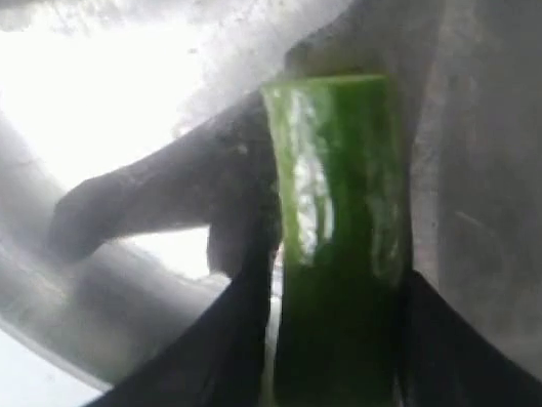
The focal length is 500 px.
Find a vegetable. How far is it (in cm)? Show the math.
Pixel: (334, 176)
Endpoints: (283, 260), (404, 256)
Span in pixels = sqrt((404 - 283)**2 + (260 - 256)**2) = 121 px
Physical span ~ 2.4 cm
Depth = focal length * physical span / span in pixels = 500 * 2.4 / 121 = 9.9 cm
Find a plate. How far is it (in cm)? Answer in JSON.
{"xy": [539, 155], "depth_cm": 11.3}
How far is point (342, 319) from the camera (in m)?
0.10
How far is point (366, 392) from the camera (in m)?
0.10
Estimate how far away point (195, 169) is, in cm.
11.2
